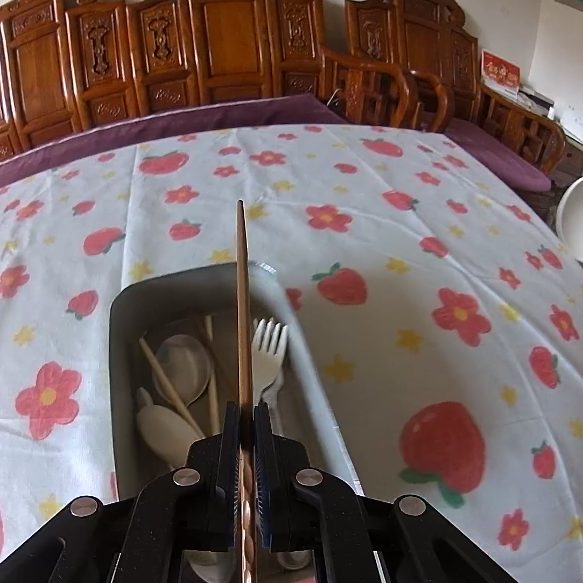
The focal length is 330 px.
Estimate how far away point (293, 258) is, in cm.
31.9
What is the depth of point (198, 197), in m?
0.389
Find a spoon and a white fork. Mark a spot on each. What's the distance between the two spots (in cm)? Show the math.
Spoon: at (183, 358), depth ~ 22.6 cm
White fork: at (269, 336), depth ~ 23.9 cm
Offset in the image plane ~ 6.2 cm
Depth offset = 23.9 - 22.6 = 1.3 cm
Straight-line distance = sqrt(offset in the image plane**2 + depth offset**2) = sqrt(6.2**2 + 1.3**2) = 6.3 cm
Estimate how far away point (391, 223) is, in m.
0.355
